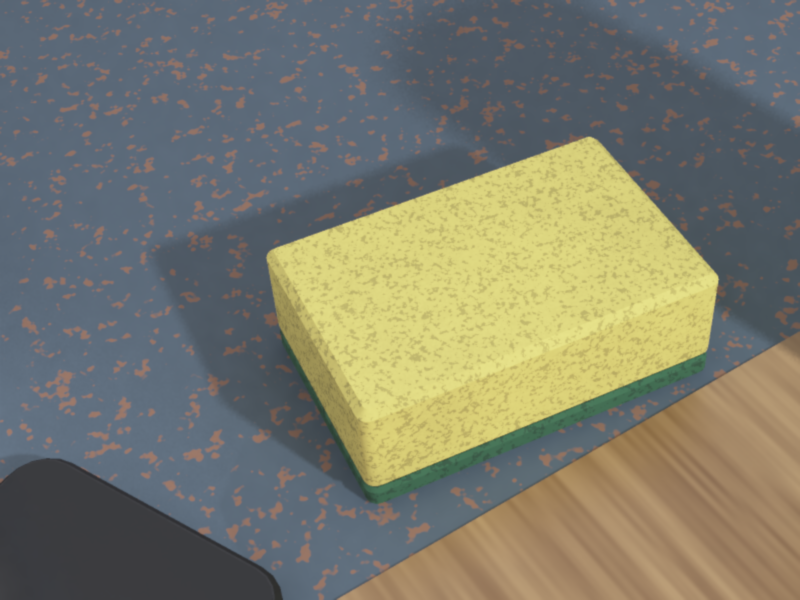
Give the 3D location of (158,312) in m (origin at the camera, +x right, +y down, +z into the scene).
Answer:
(-0.064, 0.003, 0.371)

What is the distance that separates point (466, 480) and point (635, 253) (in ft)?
0.219

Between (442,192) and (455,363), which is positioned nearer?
(455,363)

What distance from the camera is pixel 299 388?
0.350 m

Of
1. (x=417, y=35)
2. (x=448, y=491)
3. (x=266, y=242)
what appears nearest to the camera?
(x=448, y=491)

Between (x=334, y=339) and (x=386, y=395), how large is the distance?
0.021 metres

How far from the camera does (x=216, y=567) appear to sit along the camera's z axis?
1.001 feet

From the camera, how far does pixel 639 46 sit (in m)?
0.438

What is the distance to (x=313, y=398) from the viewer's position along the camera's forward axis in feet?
1.130

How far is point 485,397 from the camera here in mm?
313

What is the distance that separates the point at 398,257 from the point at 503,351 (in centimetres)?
3.9

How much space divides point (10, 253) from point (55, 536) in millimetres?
106

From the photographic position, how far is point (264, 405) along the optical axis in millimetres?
347

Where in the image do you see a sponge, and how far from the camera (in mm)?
[490,315], 318 mm

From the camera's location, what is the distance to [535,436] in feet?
1.091

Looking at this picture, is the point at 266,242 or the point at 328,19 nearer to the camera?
the point at 266,242

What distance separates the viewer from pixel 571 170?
350 millimetres

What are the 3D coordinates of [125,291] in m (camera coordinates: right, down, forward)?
(-0.074, -0.002, 0.377)
